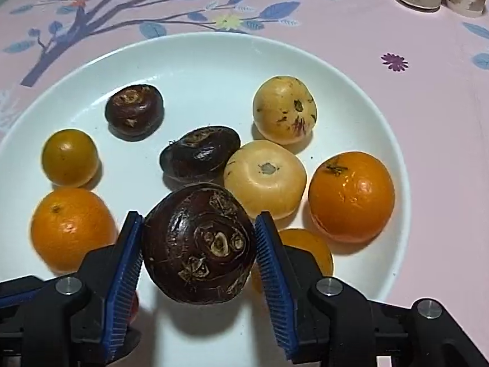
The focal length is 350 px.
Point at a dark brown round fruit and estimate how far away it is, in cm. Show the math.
Location: (134, 112)
Edges: (105, 111), (163, 111)
Span in the image = 163 - 105 = 58 px
Physical span ≈ 4.2 cm
Depth = focal length · physical span / span in the image = 350 · 4.2 / 58 = 25.3 cm
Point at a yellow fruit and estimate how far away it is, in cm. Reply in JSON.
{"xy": [68, 152], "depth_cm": 19.8}
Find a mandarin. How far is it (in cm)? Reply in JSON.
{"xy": [352, 188], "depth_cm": 14.7}
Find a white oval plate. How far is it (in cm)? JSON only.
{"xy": [199, 360], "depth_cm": 13.8}
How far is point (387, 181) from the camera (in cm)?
14.7
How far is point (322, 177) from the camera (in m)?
0.160
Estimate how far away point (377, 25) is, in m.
0.314
